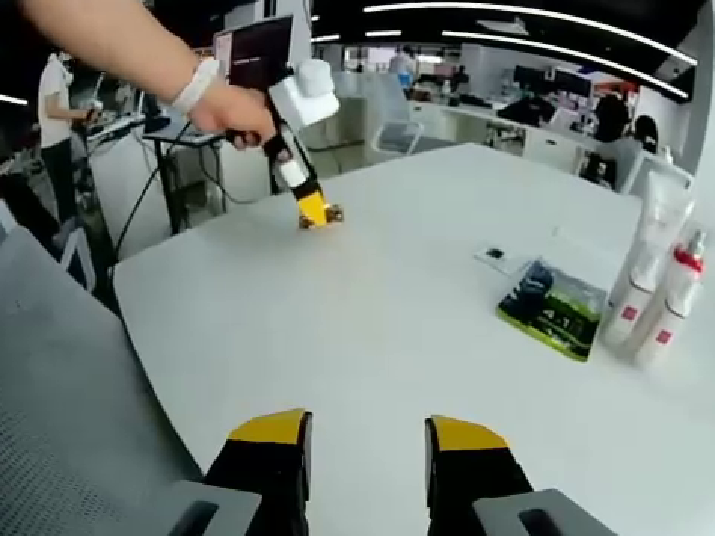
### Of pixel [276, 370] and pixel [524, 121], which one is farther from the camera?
Pixel [524, 121].

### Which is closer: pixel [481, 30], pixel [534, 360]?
Pixel [534, 360].

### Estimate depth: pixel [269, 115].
310 millimeters.

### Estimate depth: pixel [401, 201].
550 millimeters.

